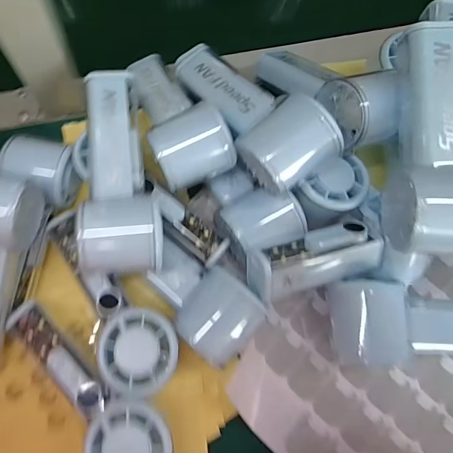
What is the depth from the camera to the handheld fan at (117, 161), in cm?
29.6
